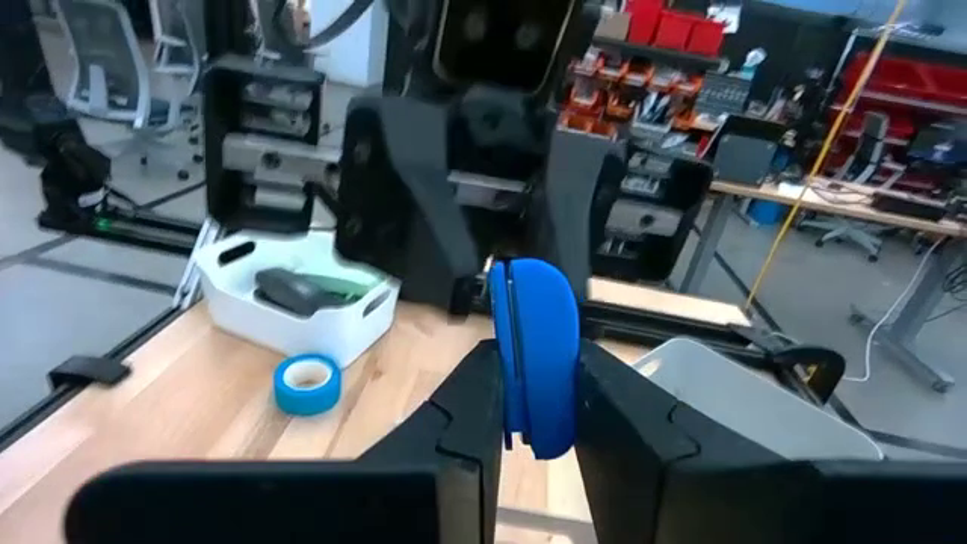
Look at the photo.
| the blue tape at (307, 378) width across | 59 millimetres |
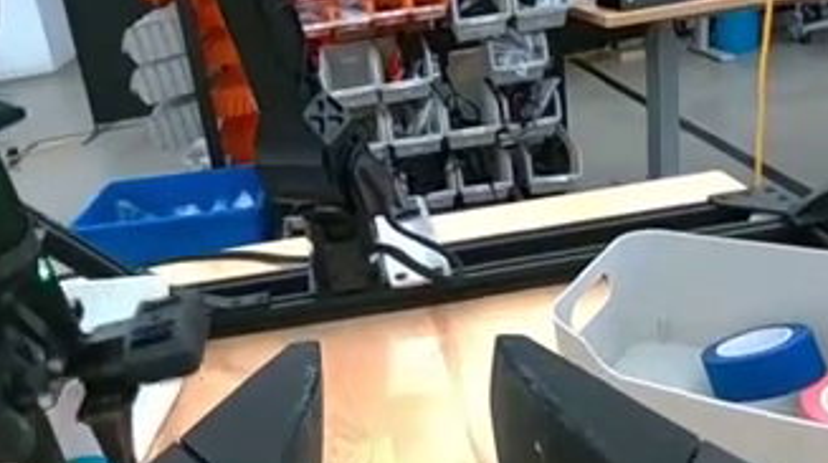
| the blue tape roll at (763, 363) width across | 41 millimetres |
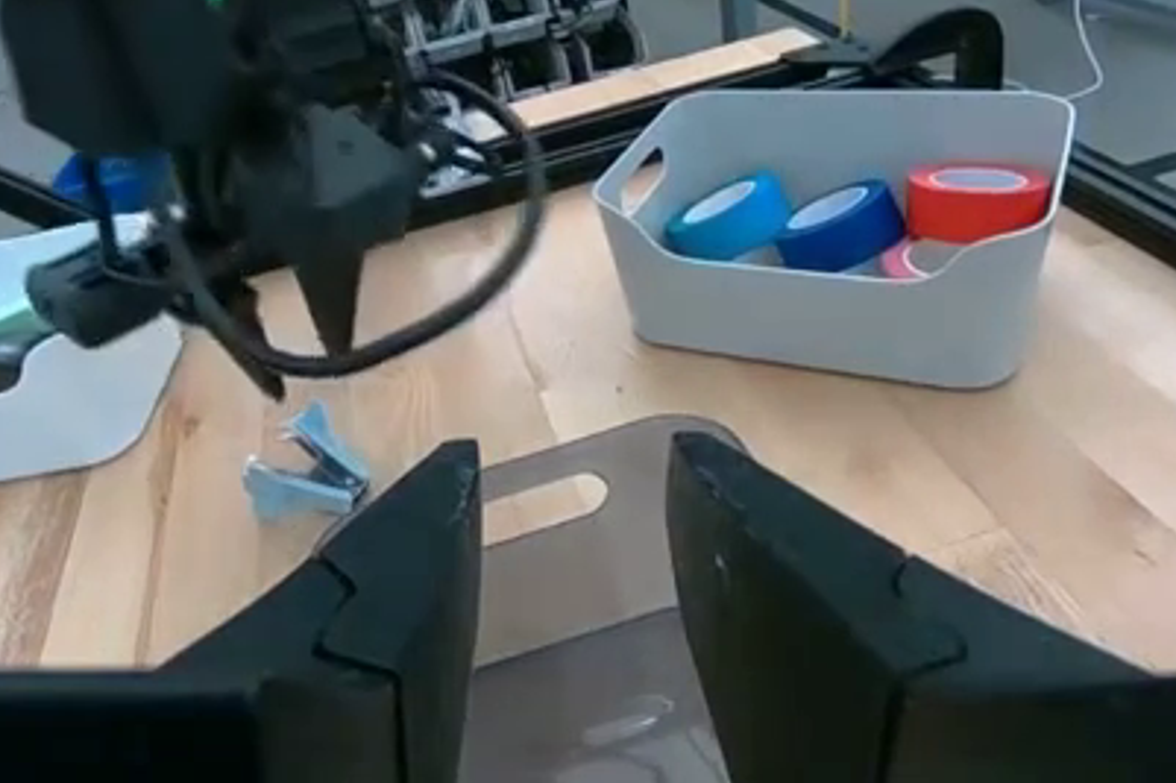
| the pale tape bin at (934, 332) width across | 182 millimetres |
